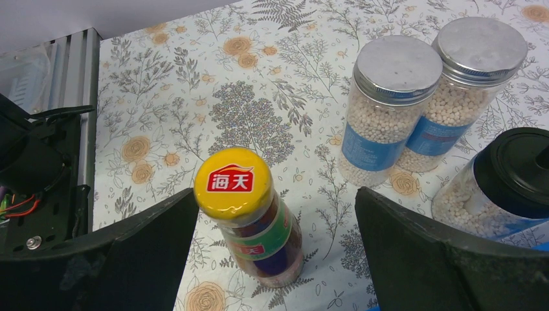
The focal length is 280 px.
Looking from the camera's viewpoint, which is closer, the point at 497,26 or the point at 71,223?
the point at 497,26

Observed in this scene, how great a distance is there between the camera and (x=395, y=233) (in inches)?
3.87

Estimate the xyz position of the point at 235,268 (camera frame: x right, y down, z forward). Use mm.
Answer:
(-42, 110, 279)

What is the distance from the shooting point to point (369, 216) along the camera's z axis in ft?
0.41

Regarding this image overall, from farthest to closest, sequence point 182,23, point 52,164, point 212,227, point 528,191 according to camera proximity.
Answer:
1. point 182,23
2. point 52,164
3. point 212,227
4. point 528,191

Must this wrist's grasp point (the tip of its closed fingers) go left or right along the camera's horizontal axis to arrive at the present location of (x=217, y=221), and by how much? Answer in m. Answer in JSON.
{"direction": "left", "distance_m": 0.023}

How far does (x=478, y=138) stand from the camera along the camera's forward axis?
32.2 cm

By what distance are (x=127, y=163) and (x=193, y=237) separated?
13.9 cm

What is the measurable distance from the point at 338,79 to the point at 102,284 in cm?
37.1

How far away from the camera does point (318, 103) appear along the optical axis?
1.215ft

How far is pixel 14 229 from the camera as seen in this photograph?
313 mm

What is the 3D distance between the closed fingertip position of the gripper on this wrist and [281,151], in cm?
19.3

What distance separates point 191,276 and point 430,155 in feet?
0.87

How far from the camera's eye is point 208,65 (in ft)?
1.41

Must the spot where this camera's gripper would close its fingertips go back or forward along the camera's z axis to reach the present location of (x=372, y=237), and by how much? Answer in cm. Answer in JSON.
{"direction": "back", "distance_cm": 2.7}

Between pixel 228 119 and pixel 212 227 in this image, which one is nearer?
pixel 212 227

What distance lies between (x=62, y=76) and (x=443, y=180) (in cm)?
57.1

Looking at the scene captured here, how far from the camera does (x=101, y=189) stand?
13.34 inches

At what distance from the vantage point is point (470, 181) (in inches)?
8.53

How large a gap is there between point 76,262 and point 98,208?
315 mm

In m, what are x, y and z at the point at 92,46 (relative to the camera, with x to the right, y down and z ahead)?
(-0.322, -0.194, 0.482)

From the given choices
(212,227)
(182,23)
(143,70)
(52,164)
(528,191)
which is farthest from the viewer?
(182,23)

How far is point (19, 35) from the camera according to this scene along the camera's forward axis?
48.7cm

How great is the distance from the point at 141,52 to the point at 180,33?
0.238 ft

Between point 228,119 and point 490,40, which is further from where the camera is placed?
point 228,119

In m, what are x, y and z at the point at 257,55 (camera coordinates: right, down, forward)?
(-0.029, -0.158, 0.428)

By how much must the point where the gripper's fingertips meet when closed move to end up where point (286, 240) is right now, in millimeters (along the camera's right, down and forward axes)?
(6, 30, 16)
